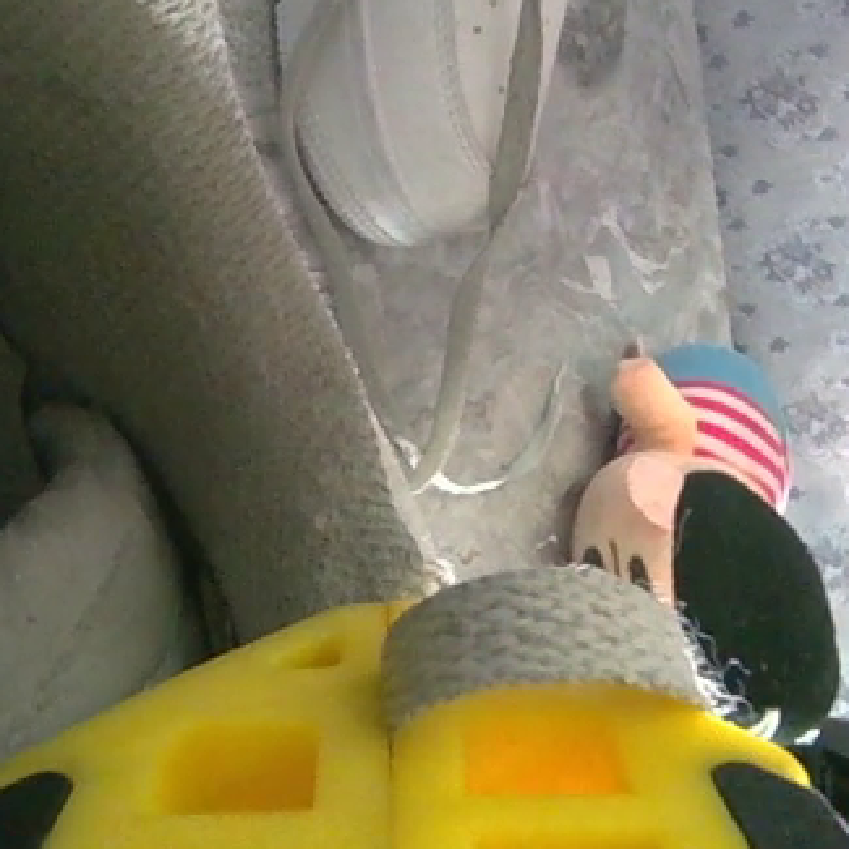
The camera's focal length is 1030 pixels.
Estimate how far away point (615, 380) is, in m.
0.43
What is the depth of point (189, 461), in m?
0.11
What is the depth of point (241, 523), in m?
0.11
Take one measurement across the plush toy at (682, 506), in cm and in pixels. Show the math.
True size ≈ 13.2 cm
Endpoints: (648, 359), (724, 682)
Apparent size = sqrt((724 - 648)^2 + (682 - 359)^2) = 332 px
